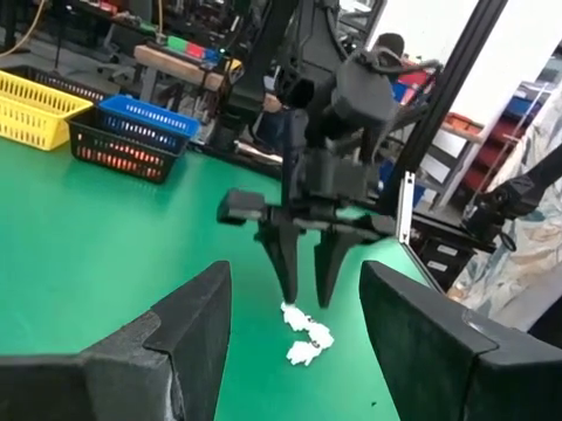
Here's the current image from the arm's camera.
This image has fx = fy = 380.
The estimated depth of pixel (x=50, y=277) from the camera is 312 millimeters.
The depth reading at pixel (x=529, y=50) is 3569 millimeters.
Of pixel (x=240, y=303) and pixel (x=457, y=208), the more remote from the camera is pixel (x=457, y=208).
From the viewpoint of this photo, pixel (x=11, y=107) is 473 millimeters away.
